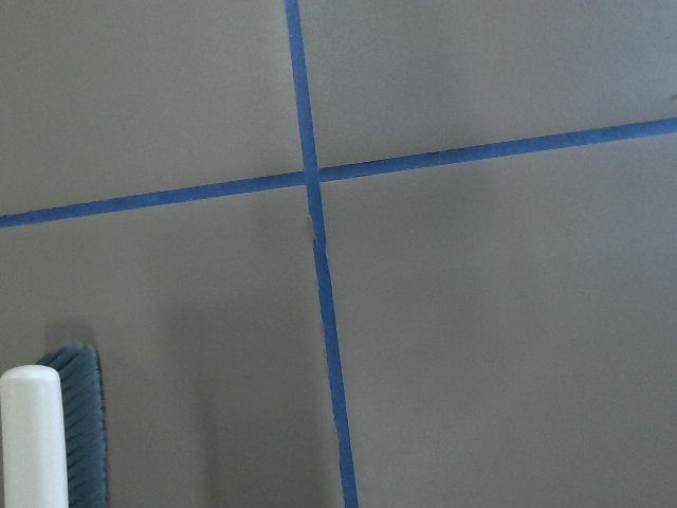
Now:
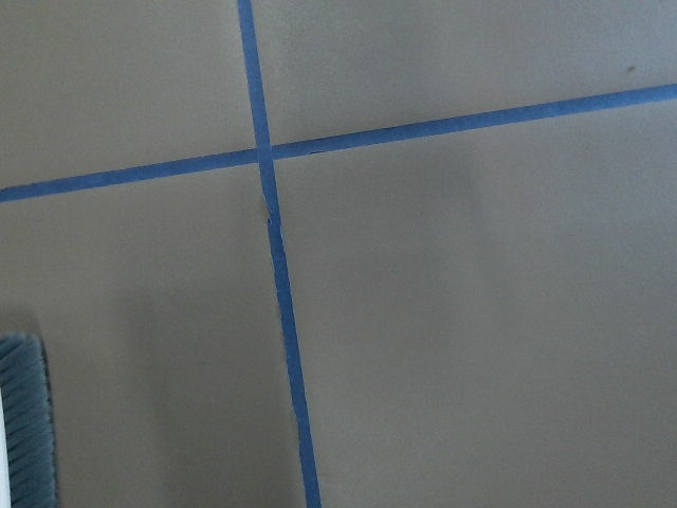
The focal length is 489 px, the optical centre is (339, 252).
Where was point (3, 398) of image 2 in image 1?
[64, 406]
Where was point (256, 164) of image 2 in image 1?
[303, 186]
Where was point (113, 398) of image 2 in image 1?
[163, 408]
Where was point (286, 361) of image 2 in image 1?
[328, 377]
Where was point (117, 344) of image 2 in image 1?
[168, 356]
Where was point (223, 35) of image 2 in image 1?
[274, 63]
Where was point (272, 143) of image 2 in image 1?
[319, 166]
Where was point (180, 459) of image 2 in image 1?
[224, 469]
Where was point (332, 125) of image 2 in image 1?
[377, 149]
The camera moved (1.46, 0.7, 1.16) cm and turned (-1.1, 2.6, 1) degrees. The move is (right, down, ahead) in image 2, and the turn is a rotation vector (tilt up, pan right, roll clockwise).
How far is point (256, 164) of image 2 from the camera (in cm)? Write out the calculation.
Same point in image 1: (303, 186)
Lens distortion: small
Corrected for the turn = (303, 186) rotated by (1.1, -2.6, -1) degrees = (279, 177)
Parallax in x = 279 − 256 = 23 px
Pixels from centre = 279 − 339 = -60 px
Depth = (focal length × move right − pixels from centre × move ahead) ÷ parallax = (489 × 1.46 − (-60) × 1.16) ÷ 23 = (713.94 − (-69.6)) ÷ 23 = 783.54 ÷ 23 = 34.1 cm
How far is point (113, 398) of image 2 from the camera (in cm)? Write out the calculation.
Same point in image 1: (163, 408)
Lens distortion: small
Corrected for the turn = (163, 408) rotated by (1.1, -2.6, -1) degrees = (141, 404)
Parallax in x = 141 − 113 = 28 px
Pixels from centre = 141 − 339 = -198 px
Depth = (focal length × move right − pixels from centre × move ahead) ÷ parallax = (489 × 1.46 − (-198) × 1.16) ÷ 28 = (713.94 − (-229.68)) ÷ 28 = 943.62 ÷ 28 = 33.7 cm
